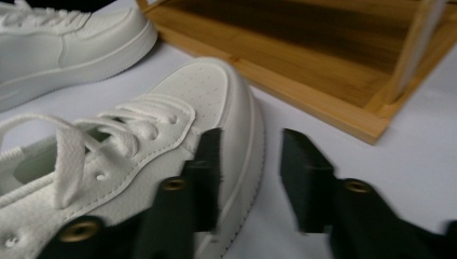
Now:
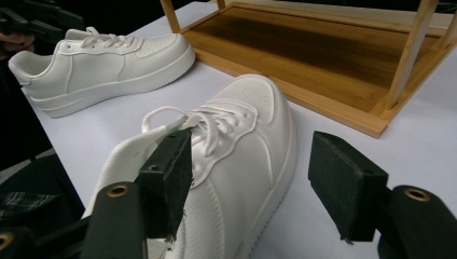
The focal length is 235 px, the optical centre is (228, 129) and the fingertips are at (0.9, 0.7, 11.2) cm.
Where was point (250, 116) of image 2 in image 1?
[181, 121]
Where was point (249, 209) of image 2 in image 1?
out of view
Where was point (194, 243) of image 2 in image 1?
out of view
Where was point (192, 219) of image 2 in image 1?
out of view
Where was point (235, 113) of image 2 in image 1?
[158, 118]
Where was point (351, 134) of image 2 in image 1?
[339, 138]
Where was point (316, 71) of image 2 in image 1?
[299, 52]
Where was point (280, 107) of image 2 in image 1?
[236, 104]
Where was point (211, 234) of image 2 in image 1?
out of view
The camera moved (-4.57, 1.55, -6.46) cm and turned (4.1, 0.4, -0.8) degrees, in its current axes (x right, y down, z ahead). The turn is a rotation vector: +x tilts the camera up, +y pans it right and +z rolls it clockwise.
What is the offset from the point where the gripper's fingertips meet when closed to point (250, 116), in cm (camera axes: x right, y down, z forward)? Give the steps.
Match in image 1: (181, 121)
Lens distortion: small
Without the rotation = (181, 121) rotated by (-4.1, -0.4, 0.8) degrees = (179, 137)
Parallax in x = 179 - 250 = -71 px
Pixels from centre = 179 - 228 = -49 px
Depth = (focal length · move right - pixels from centre · move ahead) / parallax = (235 · (-4.57) - (-49) · (-6.46)) / (-71) = (-1073.95 - 316.54) / (-71) = -1390.49 / (-71) = 19.6 cm
Right of the camera = (x - centre x) · depth / focal length = (250 - 228) · 19.6 / 235 = 1.8 cm
Down from the camera = (y - centre y) · depth / focal length = (116 - 129) · 19.6 / 235 = -1.1 cm
Offset = (right, down, depth) - fingertips = (1.8, -1.1, 19.6) - (0.9, 0.7, 11.2) = (0.9, -1.8, 8.4) cm
Would the fingertips close on that exact spot? no
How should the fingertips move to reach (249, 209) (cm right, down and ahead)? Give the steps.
Match in image 1: out of view, so can't triangulate
Depth by eye ≈ 16.8 cm
Right of the camera = (x - centre x) · depth / focal length = (249 - 228) · 16.8 / 235 = 1.5 cm
Down from the camera = (y - centre y) · depth / focal length = (209 - 129) · 16.8 / 235 = 5.7 cm
Offset = (right, down, depth) - fingertips = (1.5, 5.7, 16.8) - (0.9, 0.7, 11.2) = (0.6, 5.0, 5.6) cm
Would the fingertips close on that exact spot? no
